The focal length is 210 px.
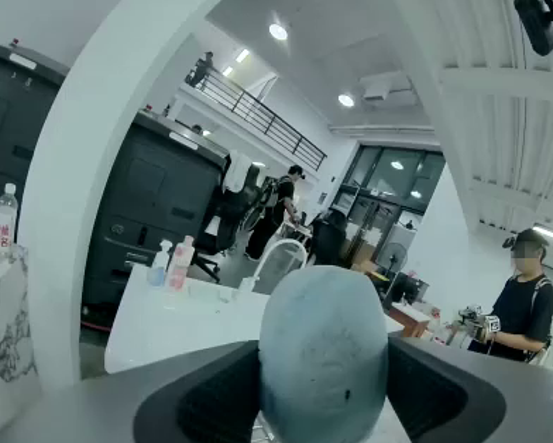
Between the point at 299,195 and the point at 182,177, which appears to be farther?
the point at 299,195

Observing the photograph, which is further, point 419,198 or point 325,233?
point 419,198

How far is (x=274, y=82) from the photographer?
5.98 meters

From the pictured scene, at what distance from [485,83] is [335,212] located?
1.70 m

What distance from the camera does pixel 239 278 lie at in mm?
2373

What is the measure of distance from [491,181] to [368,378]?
3.49m

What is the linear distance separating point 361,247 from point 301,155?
3.87m

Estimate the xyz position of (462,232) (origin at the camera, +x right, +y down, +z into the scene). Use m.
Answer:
(3.783, 0.173, 3.287)

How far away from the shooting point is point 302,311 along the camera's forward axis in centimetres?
7.5

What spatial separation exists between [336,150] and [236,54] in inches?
175.68

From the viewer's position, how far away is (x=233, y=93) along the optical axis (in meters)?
5.72

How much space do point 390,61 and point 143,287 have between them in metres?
5.71

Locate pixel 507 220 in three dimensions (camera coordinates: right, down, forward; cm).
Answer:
(403.0, -8.9, 236.1)

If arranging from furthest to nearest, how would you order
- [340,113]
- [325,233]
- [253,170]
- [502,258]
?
1. [340,113]
2. [502,258]
3. [325,233]
4. [253,170]

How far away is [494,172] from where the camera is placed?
1784 mm

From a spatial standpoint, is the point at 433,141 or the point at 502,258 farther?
the point at 433,141

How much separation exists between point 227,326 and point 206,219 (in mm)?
1152

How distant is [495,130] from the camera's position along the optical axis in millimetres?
1289

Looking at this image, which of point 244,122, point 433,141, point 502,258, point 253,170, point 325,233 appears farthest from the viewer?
point 244,122

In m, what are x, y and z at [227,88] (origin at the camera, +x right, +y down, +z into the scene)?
(-1.484, -3.678, 5.539)

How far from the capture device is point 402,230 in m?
4.63

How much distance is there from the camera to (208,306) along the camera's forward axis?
30.53 inches

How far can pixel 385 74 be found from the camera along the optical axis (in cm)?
409.8
